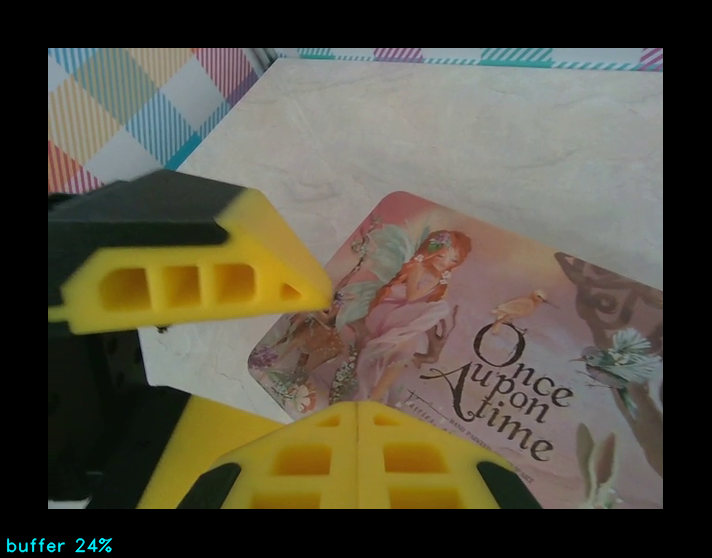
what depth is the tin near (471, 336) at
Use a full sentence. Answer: The tin near (471, 336) is at a depth of 22.0 cm.
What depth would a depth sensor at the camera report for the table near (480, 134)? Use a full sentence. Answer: The table near (480, 134) is at a depth of 41.2 cm.
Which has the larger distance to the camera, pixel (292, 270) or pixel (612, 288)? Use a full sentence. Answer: Out of pixel (292, 270) and pixel (612, 288), the one further from the camera is pixel (612, 288).
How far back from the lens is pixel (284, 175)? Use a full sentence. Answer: The depth of pixel (284, 175) is 50.0 cm.
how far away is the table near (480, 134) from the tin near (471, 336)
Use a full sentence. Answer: The distance from the tin near (471, 336) to the table near (480, 134) is 28.1 cm.
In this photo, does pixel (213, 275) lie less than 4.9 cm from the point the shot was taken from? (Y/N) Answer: N
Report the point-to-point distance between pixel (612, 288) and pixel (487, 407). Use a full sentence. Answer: The vector from pixel (612, 288) to pixel (487, 407) has a length of 9.5 cm.
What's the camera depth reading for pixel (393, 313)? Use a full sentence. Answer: Pixel (393, 313) sits 24.5 cm from the camera.
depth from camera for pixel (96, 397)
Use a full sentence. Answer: The picture puts pixel (96, 397) at a depth of 12.7 cm.
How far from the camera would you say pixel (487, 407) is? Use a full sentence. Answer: The range from the camera to pixel (487, 407) is 19.8 cm.
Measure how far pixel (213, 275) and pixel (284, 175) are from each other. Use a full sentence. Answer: The 3D distance between pixel (213, 275) and pixel (284, 175) comes to 44.0 cm.
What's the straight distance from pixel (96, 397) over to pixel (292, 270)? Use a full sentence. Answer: From pixel (96, 397) to pixel (292, 270) it is 9.1 cm.
